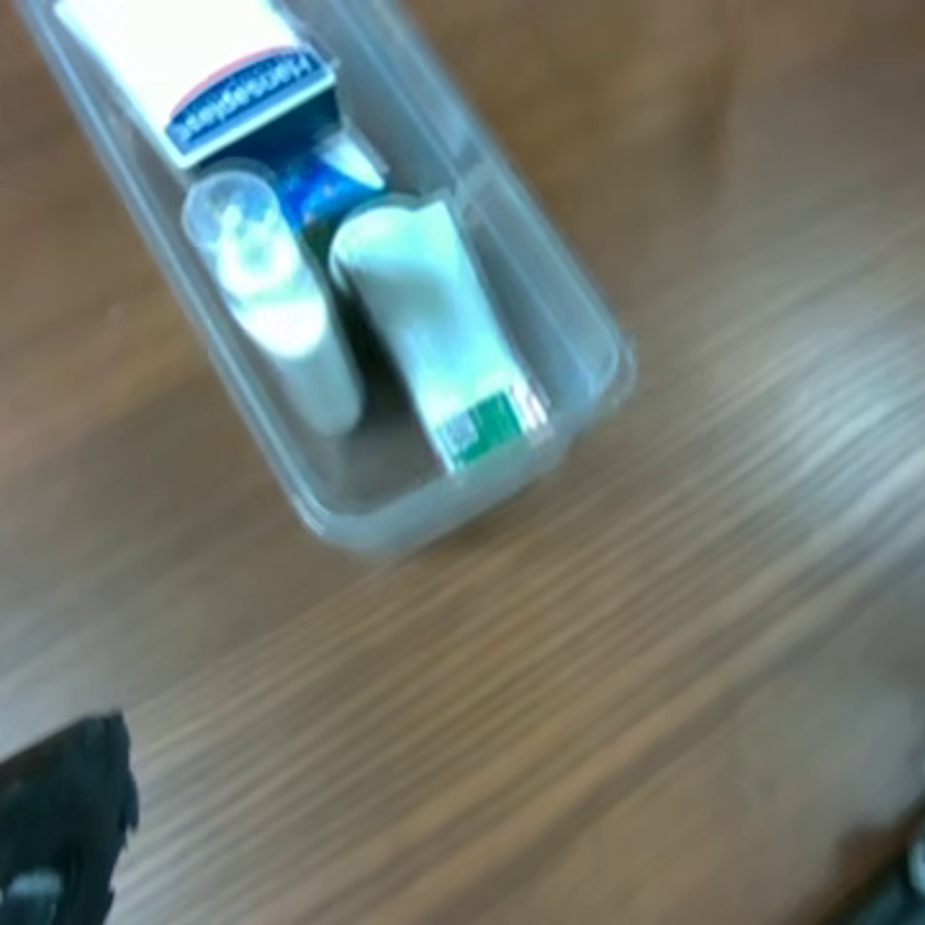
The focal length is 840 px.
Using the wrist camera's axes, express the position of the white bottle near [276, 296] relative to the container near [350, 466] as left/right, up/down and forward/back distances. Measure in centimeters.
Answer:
0.4 centimetres left; 5.8 centimetres up; 9.5 centimetres back
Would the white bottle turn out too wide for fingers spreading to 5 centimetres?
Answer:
nope
